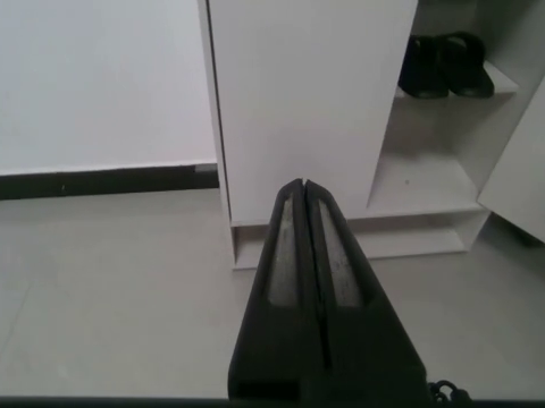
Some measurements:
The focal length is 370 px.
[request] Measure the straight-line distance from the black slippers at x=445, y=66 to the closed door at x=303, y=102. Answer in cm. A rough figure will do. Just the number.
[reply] 29
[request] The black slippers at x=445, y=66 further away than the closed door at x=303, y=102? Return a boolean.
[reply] true
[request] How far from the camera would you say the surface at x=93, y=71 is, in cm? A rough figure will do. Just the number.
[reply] 70
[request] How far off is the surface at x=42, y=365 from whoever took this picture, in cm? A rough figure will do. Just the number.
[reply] 61
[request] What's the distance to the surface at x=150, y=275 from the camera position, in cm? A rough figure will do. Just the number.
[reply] 73
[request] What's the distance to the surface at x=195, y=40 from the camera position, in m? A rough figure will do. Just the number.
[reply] 0.67
